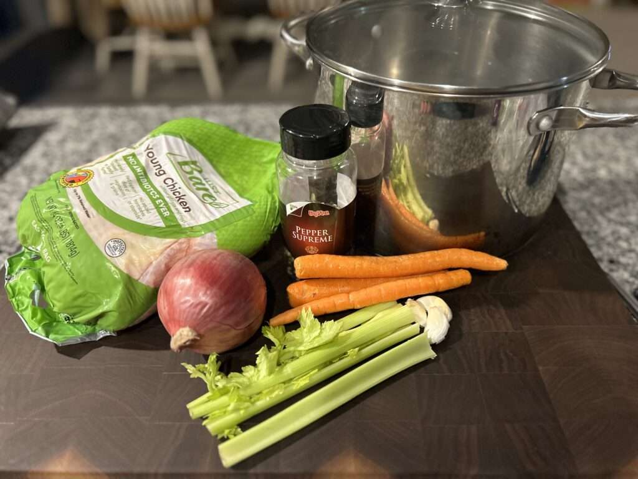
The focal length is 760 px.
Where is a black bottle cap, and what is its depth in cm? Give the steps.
Position in the image: (314, 131)
Edges: (280, 133), (349, 131)
Size in the image = sqrt((349 - 280)^2 + (133 - 131)^2) = 69 px
True size: about 5.3 cm
Depth = focal length * true size / size in the image = 760 * 5.3 / 69 = 58.4 cm
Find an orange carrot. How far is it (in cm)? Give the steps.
Position in the image: (394, 265)
Edges: (295, 269), (503, 259)
Size in the image = sqrt((503 - 295)^2 + (269 - 259)^2) = 208 px
True size: about 17.9 cm
Depth = focal length * true size / size in the image = 760 * 17.9 / 208 = 65.4 cm
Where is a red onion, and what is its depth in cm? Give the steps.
Position in the image: (211, 301)
Edges: (166, 329), (258, 272)
Size in the image = sqrt((258 - 166)^2 + (329 - 272)^2) = 108 px
True size: about 8.2 cm
Depth = focal length * true size / size in the image = 760 * 8.2 / 108 = 57.7 cm
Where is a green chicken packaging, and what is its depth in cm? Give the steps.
Position in the image: (135, 225)
Edges: (10, 302), (275, 143)
Size in the image = sqrt((275 - 10)^2 + (302 - 143)^2) = 309 px
True size: about 25.6 cm
Depth = focal length * true size / size in the image = 760 * 25.6 / 309 = 63.0 cm
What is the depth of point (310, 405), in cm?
55.5
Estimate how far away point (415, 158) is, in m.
0.607
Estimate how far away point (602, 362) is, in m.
0.599
